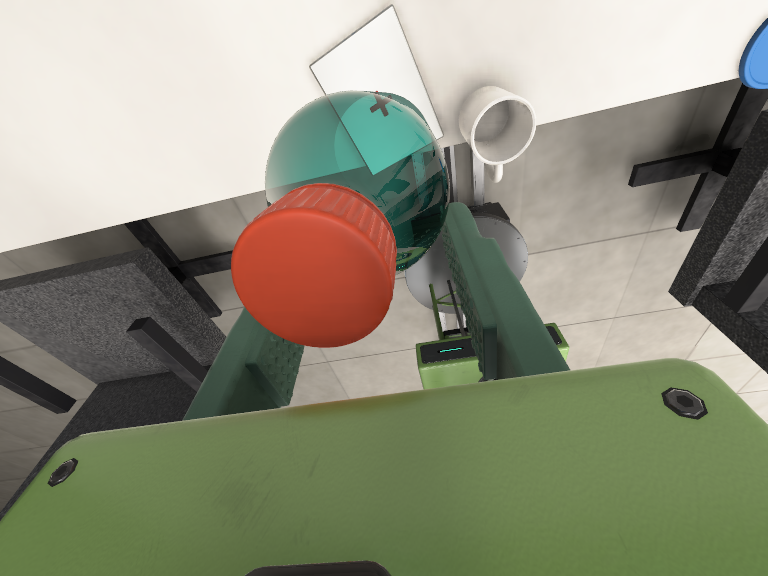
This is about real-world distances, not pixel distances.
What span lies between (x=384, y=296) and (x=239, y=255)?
1.10 inches

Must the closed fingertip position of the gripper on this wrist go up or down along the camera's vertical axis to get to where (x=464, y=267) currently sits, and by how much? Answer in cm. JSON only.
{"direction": "down", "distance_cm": 2.0}

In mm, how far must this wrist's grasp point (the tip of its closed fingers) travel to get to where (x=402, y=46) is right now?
351

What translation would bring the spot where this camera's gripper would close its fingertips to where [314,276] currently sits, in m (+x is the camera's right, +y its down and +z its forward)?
(-0.010, 0.024, -0.086)

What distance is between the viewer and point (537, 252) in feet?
4.953

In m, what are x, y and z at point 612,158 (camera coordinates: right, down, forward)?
(0.907, -0.514, 1.218)

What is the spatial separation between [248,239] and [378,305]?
0.027 meters

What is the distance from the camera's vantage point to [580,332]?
191.4cm

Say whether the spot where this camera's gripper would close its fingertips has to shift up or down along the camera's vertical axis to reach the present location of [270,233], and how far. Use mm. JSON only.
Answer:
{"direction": "down", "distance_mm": 16}

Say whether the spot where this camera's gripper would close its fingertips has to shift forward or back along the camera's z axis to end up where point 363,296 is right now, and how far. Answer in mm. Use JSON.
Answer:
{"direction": "back", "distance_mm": 84}

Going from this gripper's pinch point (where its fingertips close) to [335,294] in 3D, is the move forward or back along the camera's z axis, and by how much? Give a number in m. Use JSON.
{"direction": "back", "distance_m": 0.084}

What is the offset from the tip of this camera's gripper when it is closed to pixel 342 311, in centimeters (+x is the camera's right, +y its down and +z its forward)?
(-0.5, 3.1, -8.2)

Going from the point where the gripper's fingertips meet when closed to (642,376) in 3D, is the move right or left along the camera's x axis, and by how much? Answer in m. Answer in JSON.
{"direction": "right", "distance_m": 0.039}

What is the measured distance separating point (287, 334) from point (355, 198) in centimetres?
3.2

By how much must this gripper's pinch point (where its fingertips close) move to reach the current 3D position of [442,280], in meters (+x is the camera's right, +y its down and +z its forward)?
(0.246, -0.005, 1.133)

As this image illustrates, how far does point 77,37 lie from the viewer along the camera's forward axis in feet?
1.202

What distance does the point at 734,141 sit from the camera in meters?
1.099

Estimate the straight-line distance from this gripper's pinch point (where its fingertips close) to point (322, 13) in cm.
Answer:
36.8

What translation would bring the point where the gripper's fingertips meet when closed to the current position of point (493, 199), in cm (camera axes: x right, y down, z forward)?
(47.5, -35.5, 117.9)

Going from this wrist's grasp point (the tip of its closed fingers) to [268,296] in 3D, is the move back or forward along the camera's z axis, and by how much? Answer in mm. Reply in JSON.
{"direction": "back", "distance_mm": 83}
